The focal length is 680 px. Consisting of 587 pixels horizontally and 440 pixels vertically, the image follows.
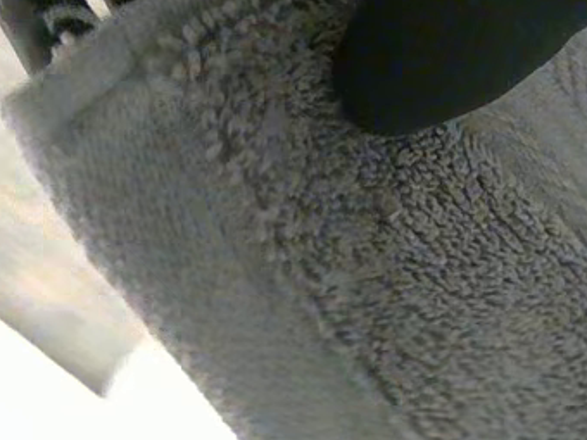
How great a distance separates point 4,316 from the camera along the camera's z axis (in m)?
0.702

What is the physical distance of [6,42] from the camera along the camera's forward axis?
62.2cm

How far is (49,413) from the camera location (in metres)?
0.635

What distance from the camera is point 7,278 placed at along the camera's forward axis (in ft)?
2.279

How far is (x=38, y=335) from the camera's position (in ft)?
2.354

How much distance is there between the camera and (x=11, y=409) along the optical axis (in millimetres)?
597

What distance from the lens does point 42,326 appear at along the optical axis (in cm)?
71.8
